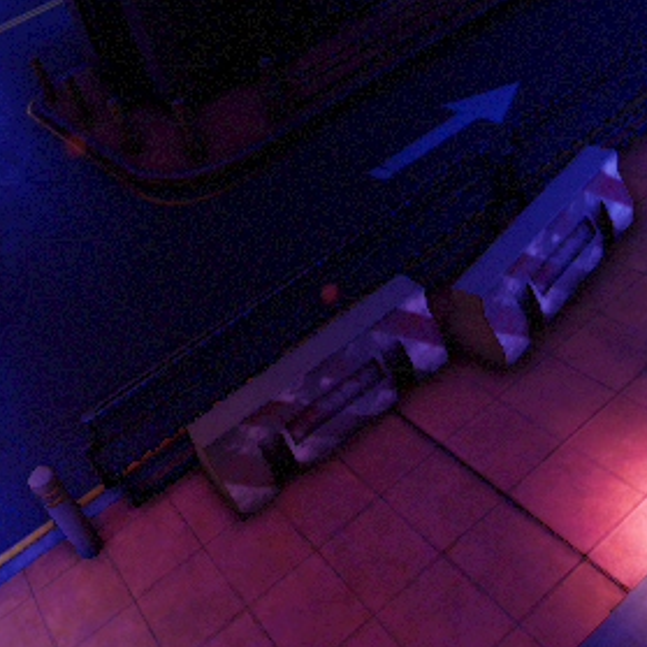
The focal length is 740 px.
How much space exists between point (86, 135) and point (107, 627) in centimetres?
992

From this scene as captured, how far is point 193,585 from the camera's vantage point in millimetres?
6319

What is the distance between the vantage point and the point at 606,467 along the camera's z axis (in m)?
6.37

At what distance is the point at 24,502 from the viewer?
7.56 metres

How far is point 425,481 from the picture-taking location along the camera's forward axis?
6597 mm

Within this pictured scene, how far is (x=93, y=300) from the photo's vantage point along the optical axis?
9857 mm

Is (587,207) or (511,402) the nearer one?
(511,402)

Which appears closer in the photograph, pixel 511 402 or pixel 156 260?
pixel 511 402

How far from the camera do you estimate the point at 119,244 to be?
10.7 m

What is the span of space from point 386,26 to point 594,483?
1026 cm

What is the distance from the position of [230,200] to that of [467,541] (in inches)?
253

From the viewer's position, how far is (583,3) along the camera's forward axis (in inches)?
511

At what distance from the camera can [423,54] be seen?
42.1ft

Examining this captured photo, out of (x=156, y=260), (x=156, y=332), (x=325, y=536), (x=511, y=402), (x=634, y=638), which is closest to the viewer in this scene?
(x=634, y=638)

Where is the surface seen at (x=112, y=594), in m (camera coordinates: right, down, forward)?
(-1.82, 2.24, 6.40)

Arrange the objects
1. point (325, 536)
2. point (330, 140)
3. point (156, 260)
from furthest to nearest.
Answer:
point (330, 140)
point (156, 260)
point (325, 536)

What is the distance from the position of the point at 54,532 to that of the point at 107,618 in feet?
3.70

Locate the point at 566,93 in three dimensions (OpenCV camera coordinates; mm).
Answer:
(2564, -2525, 8190)

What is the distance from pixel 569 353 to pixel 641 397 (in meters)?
0.72

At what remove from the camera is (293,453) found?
6663 mm

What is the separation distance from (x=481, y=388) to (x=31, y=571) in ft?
14.4

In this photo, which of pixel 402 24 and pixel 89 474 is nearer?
pixel 89 474

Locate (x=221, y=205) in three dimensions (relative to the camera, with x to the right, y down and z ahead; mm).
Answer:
(-1578, -1814, 10892)
